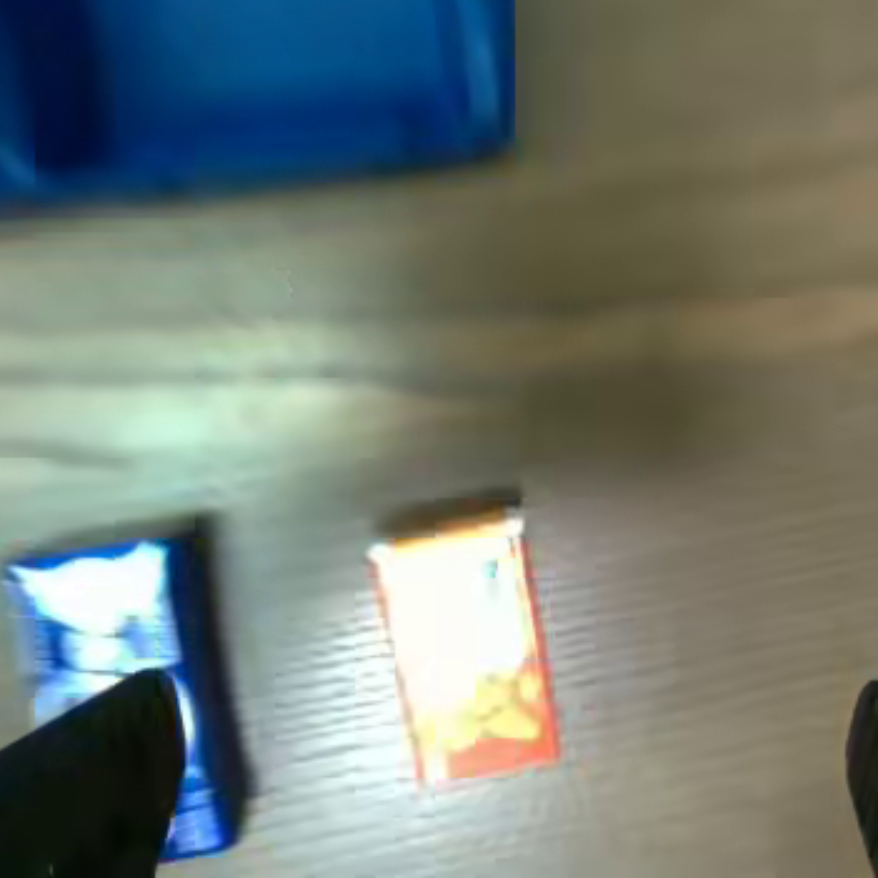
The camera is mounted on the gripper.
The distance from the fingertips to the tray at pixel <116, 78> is 0.181 m.
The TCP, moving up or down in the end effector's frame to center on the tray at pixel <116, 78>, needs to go 0.063 m up.
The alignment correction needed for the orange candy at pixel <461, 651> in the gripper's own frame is 0.015 m left and 0.064 m down.
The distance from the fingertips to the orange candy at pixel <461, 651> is 0.107 m.
